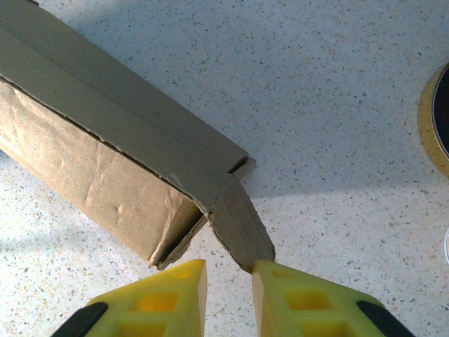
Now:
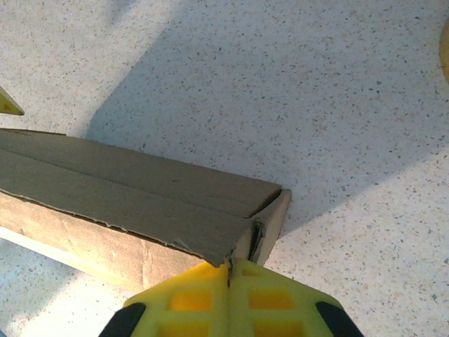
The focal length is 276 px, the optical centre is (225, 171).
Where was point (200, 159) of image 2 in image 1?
[179, 93]
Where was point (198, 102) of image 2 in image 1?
[199, 41]
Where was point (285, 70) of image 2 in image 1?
[291, 47]
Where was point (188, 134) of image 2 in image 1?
[178, 66]
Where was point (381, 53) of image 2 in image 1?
[377, 70]
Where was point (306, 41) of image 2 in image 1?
[321, 29]
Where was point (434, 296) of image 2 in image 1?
hidden
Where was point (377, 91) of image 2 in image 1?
[360, 101]
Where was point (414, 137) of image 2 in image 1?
[371, 153]
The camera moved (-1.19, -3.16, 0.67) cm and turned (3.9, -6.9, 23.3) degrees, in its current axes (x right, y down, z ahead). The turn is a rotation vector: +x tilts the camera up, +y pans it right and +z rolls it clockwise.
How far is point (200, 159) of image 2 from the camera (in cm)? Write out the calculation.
Match in image 1: (179, 93)
Lens distortion: small
Without the rotation = (179, 93) rotated by (-3.9, 6.9, -23.3) degrees = (190, 131)
Disparity in y = 131 - 159 = -28 px
Pixels from centre = 131 - 171 = -40 px
Depth = (focal length * move down - pixels from centre * move ahead) / disparity = (276 * (-3.16) - (-40) * 0.67) / (-28) = (-872.16 - (-26.8)) / (-28) = -845.36 / (-28) = 30.2 cm
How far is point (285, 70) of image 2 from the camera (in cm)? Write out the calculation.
Match in image 1: (291, 47)
Lens distortion: small
Without the rotation = (291, 47) rotated by (-3.9, 6.9, -23.3) degrees = (272, 43)
Disparity in y = 43 - 70 = -27 px
Pixels from centre = 43 - 171 = -128 px
Depth = (focal length * move down - pixels from centre * move ahead) / disparity = (276 * (-3.16) - (-128) * 0.67) / (-27) = (-872.16 - (-85.76)) / (-27) = -786.4 / (-27) = 29.1 cm
